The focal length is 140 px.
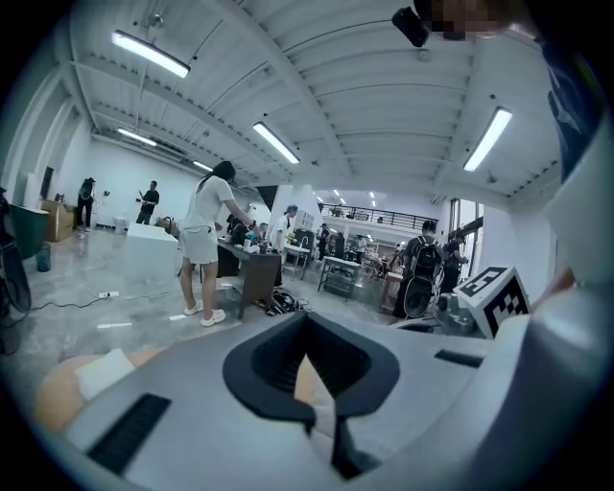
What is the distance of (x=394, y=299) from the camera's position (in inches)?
93.13

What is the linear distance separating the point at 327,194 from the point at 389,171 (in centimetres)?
244.6

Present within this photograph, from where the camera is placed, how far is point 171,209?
3610mm

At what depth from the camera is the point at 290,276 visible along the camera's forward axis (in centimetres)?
367.3

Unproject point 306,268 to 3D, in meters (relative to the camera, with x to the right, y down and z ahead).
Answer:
(0.072, 0.766, 3.823)

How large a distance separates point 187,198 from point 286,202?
3.404m

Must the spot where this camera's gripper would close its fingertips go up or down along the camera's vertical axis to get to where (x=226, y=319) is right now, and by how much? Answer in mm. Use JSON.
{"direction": "down", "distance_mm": 785}

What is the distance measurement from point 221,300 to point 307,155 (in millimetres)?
3213

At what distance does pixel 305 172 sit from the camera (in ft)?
12.484

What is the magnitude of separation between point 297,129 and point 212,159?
2.903 m

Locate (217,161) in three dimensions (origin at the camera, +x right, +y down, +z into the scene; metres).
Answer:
(-2.588, -2.372, 3.621)

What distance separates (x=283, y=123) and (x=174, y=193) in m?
4.125

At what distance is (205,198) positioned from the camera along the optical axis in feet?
3.466

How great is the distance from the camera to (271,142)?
2215mm

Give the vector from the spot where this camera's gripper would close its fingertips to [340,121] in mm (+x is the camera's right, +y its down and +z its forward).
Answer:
(546, -1877, 1683)

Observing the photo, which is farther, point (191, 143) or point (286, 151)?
point (191, 143)

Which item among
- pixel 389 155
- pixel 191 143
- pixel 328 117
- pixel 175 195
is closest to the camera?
pixel 328 117

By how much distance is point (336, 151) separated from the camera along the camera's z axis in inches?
90.63

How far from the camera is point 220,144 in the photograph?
9.508ft

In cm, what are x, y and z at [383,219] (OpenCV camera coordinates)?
(280.3, -76.0, 468.1)

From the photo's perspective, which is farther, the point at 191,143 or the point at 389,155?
the point at 191,143

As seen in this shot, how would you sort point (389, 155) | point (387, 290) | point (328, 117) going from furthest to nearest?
point (387, 290) → point (389, 155) → point (328, 117)

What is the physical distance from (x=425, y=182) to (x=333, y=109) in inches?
94.82

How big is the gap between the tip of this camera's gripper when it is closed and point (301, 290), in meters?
2.953

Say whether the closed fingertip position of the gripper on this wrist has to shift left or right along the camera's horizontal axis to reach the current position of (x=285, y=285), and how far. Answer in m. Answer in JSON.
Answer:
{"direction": "left", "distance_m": 0.398}

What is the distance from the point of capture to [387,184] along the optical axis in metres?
2.884

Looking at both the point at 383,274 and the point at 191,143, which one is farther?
the point at 383,274
